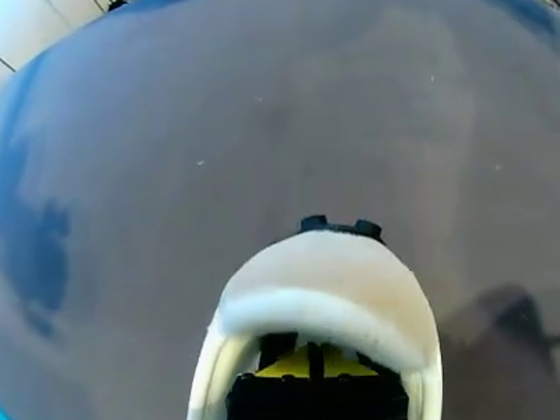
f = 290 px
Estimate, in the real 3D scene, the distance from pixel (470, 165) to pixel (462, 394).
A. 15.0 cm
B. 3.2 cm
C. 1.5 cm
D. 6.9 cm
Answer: A
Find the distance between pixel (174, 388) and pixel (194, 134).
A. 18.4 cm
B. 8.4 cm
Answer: A
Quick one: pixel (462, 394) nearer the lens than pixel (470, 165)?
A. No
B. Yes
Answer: B
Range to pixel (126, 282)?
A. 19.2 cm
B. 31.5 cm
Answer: A
